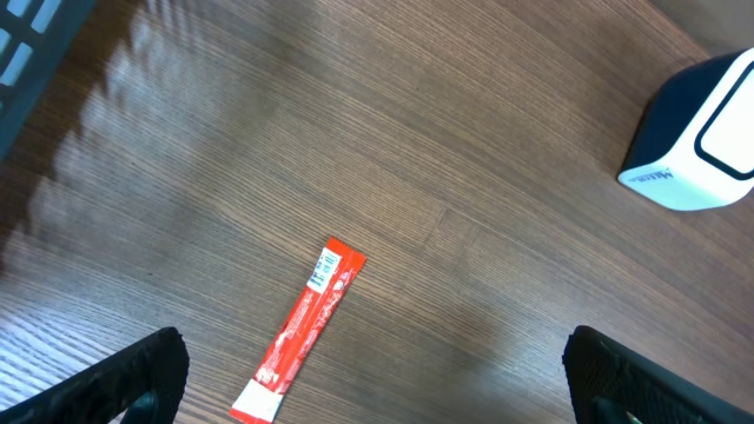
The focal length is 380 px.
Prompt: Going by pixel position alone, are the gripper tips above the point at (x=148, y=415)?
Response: Yes.

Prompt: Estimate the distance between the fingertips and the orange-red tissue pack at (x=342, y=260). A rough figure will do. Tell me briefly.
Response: 22 cm from the fingertips.

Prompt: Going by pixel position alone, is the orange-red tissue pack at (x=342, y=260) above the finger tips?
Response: Yes.

